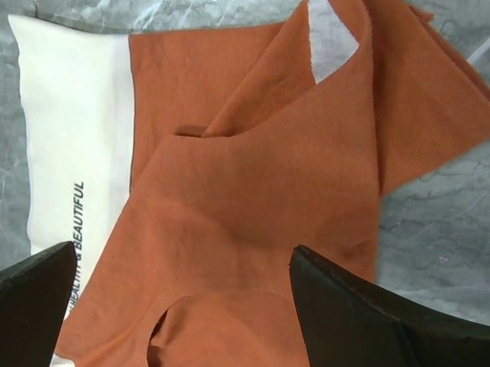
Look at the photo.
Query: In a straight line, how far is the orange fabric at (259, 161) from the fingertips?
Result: about 0.047 metres
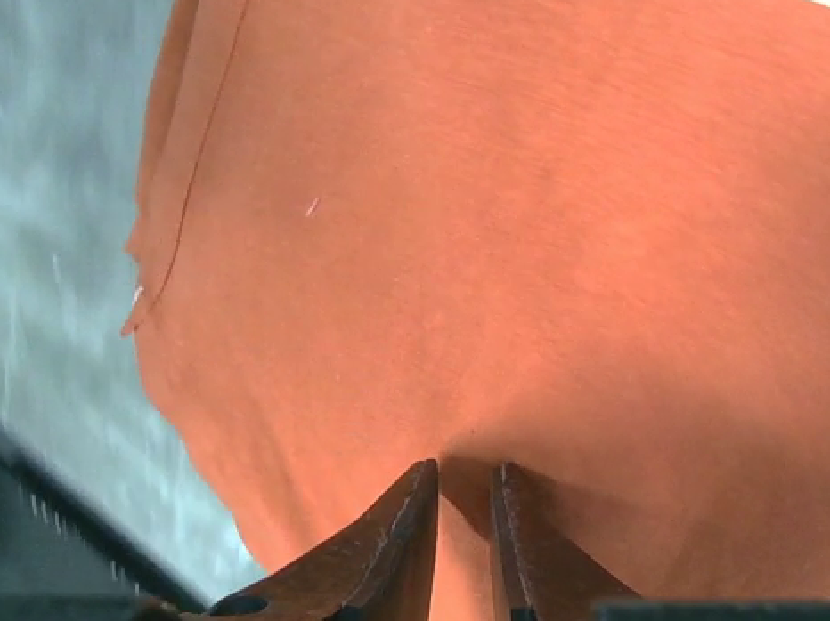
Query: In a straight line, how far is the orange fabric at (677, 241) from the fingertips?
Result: about 0.067 metres
